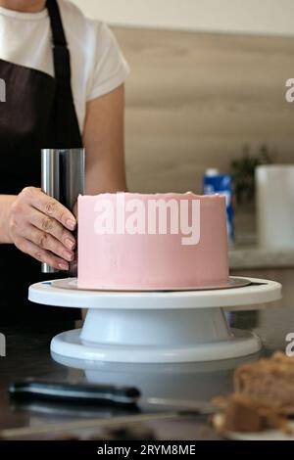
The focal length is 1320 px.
how long is the cake stand pedestal

About 0.28 metres

What is the real-world size of the pink frosted cake at its longest?

About 0.16 metres

depth of the pink frosted cake

About 1.46 metres

